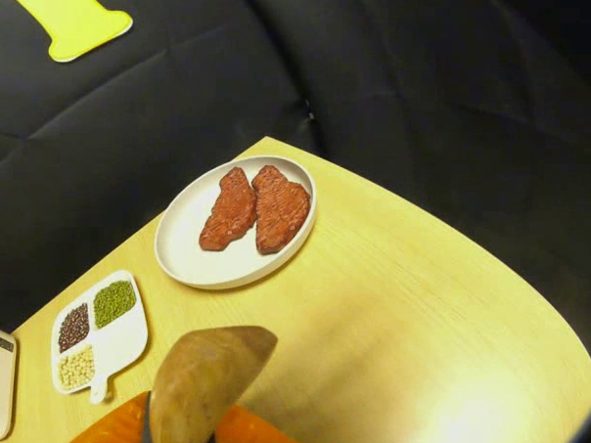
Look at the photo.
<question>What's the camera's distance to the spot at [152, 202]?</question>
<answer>22.0 in</answer>
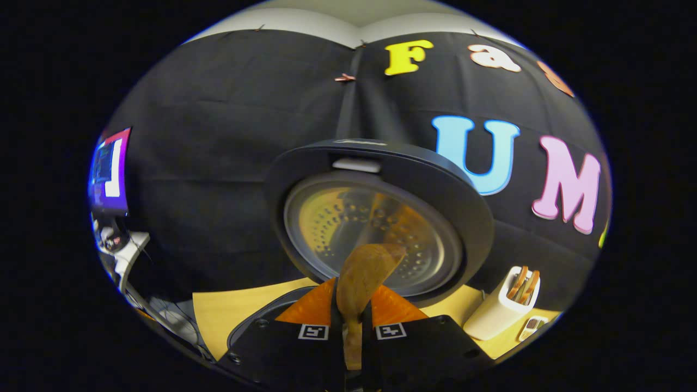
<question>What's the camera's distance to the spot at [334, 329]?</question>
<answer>2.6 in</answer>
